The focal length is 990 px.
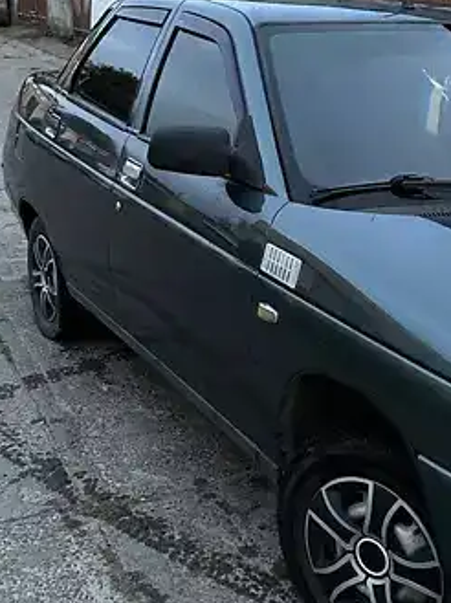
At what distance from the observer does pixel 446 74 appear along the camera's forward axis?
3105 millimetres

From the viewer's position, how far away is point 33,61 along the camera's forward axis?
17010 millimetres

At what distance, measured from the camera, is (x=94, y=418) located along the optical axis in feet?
13.3

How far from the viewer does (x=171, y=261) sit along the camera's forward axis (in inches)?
130

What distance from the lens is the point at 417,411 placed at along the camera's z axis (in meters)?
2.17

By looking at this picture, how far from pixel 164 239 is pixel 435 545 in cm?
152

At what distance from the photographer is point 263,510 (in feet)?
11.0

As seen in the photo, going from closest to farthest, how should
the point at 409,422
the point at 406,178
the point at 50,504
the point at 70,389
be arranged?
the point at 409,422, the point at 406,178, the point at 50,504, the point at 70,389

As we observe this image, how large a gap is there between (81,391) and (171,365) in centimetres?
98

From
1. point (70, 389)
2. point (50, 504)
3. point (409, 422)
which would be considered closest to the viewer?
point (409, 422)

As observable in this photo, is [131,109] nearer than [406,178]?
No

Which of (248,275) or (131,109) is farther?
(131,109)

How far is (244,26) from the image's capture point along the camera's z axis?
324cm

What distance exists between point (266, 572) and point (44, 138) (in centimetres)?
244

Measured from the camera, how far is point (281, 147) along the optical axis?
2869mm

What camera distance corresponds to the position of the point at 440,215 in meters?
2.57

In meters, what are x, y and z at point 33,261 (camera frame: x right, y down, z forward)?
(-0.93, -0.20, 4.97)

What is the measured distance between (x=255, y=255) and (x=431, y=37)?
1055 millimetres

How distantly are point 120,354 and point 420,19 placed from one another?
2.19 meters

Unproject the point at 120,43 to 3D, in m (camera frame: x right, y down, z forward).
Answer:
(-0.44, -1.10, 4.23)

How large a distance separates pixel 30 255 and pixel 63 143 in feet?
2.72

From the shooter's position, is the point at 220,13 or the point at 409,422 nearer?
the point at 409,422

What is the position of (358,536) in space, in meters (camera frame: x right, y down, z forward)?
(0.34, 0.59, 2.51)
